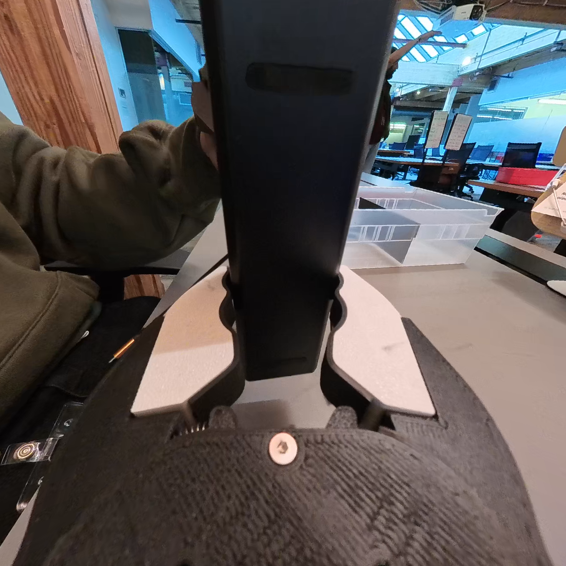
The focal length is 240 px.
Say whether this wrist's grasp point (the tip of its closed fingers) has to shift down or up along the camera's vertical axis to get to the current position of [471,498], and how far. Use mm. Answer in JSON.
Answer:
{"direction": "down", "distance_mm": 49}

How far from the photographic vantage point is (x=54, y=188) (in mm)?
287

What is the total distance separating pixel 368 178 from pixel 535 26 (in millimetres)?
6285

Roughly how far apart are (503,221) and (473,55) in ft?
18.093

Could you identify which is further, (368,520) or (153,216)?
(153,216)

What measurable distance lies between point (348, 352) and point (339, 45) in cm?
8.5

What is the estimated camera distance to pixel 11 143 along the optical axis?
0.882ft

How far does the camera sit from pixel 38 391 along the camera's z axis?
207mm

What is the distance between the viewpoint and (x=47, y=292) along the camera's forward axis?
0.229m

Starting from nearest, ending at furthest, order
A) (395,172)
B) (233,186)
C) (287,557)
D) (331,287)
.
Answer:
1. (287,557)
2. (233,186)
3. (331,287)
4. (395,172)

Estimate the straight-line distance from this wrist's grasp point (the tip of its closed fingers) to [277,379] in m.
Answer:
0.112

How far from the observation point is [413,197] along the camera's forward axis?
56.1cm

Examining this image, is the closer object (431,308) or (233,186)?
(233,186)

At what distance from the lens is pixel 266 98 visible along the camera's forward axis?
6.5 cm

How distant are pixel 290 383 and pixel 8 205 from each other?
15.01 inches

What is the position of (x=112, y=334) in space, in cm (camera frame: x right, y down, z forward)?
(-20.3, 6.2, 28.3)

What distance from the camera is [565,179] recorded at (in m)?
0.340

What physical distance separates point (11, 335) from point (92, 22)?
2.984ft

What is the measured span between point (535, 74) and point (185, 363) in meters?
8.075

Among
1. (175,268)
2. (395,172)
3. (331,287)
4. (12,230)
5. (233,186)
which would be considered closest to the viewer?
(233,186)

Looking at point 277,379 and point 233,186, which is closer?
point 233,186

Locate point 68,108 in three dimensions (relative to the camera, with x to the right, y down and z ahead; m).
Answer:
(-0.554, -0.451, 0.613)

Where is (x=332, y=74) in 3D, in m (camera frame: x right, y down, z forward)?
(0.013, -0.056, 0.064)

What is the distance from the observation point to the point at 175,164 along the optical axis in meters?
0.245

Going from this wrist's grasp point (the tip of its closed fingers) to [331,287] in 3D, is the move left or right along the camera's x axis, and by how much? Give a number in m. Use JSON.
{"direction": "right", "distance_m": 0.022}

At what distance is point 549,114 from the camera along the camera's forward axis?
4.498m

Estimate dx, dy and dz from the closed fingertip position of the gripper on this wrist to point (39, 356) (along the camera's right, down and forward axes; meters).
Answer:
(-0.206, 0.070, 0.056)
